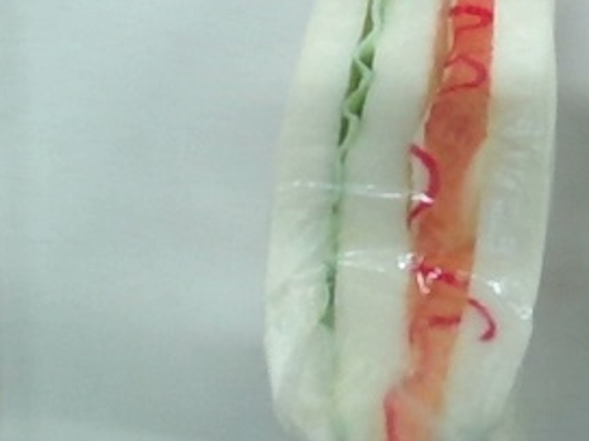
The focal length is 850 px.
Q: What's the range from the camera to point column 177, row 409, in inches? Round it. Just the number.
A: 11
Q: What's the straight distance from point column 422, row 118 over to point column 177, row 409, in inches? Round it. Just the number.
A: 7
Q: Estimate how far from the lens point column 111, row 59 is. Measure in inches. Round it. Just the number.
A: 10
Q: I want to know how far point column 127, row 435 is from point column 48, row 105. Measure in inches. Round it. Just the number.
A: 4
Q: How far apart are point column 94, row 344 and point column 327, row 235 in real space, point to point, in inches? Round it. Just the number.
A: 6
Q: Quick one: depth of point column 48, row 105, in inches? Round it. Just the number.
A: 10
Q: is point column 327, row 235 further away than 12 inches from cam
Reply YES or NO.
A: NO
Q: depth of point column 94, row 344
Measure in inches. Round it. Just the number.
A: 11
